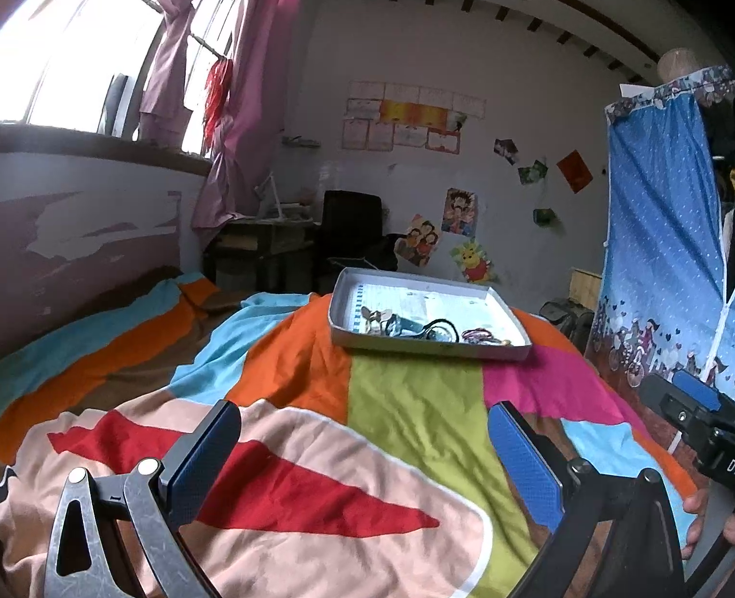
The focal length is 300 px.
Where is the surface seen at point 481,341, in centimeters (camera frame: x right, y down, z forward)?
(20.4, 7.4, 50.2)

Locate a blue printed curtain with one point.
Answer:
[659, 233]

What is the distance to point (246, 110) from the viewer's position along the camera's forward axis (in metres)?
1.284

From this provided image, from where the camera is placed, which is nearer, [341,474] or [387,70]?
[341,474]

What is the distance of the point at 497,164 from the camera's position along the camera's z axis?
82.71 inches

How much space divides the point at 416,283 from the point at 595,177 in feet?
8.798

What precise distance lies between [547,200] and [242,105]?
7.789 ft

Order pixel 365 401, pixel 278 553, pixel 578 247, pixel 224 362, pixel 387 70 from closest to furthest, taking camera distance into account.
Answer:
pixel 278 553, pixel 365 401, pixel 224 362, pixel 387 70, pixel 578 247

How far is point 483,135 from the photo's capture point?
205.8 centimetres

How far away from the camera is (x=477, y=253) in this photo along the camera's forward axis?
2.280 m

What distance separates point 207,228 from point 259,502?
123.9 cm

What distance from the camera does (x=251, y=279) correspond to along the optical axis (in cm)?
130.5

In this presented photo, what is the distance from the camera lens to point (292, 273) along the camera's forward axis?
2324 mm

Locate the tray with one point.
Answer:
(430, 347)

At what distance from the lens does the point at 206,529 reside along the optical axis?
0.540 feet

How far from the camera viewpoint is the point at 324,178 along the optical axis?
7.338 feet

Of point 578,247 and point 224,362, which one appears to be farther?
point 578,247

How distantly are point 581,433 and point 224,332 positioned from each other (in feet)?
2.207

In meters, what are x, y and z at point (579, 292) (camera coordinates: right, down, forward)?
(1.287, -0.063, 1.466)
